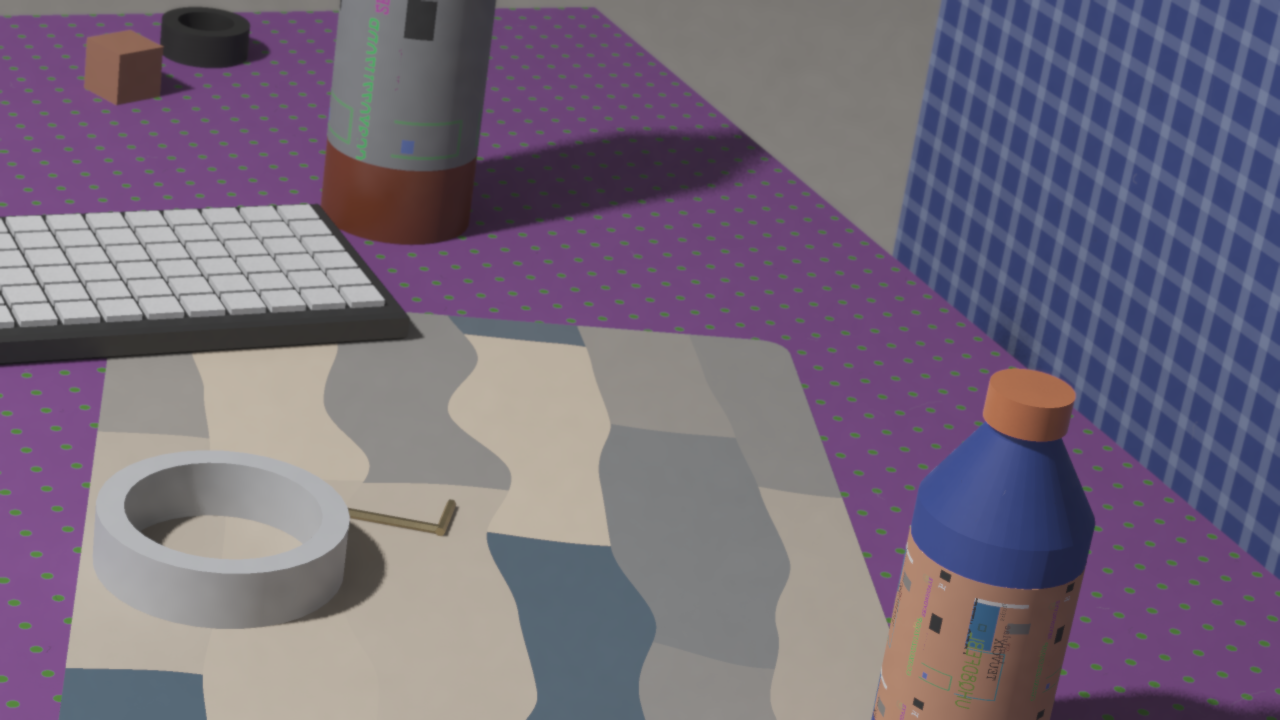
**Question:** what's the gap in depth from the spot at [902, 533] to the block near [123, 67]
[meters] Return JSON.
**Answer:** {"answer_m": 0.31}

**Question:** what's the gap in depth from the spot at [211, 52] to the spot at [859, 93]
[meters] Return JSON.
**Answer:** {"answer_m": 2.09}

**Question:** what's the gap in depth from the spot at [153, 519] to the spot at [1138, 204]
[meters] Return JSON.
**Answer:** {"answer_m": 0.61}

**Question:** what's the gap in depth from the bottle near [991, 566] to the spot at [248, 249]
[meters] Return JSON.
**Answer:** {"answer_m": 0.35}

